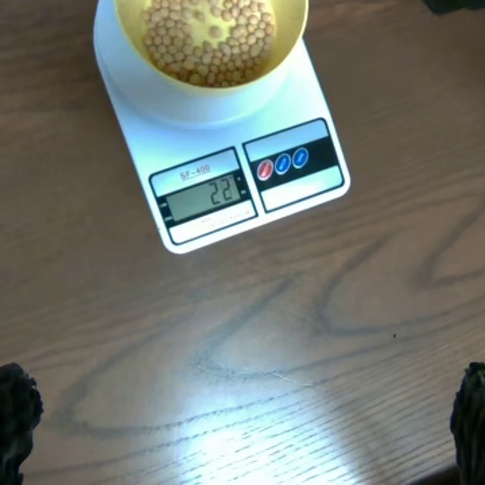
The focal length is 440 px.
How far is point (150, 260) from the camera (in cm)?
33.7
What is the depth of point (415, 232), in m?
0.363
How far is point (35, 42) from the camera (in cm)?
33.3
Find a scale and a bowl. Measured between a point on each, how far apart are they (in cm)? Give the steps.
Scale: at (239, 160), depth: about 32.7 cm
Bowl: at (295, 22), depth: about 28.2 cm
Offset across the image: about 9.0 cm
Depth offset = 32.7 - 28.2 = 4.5 cm
Total distance = sqrt(offset across the image^2 + depth offset^2) = sqrt(9.0^2 + 4.5^2) = 10.1 cm
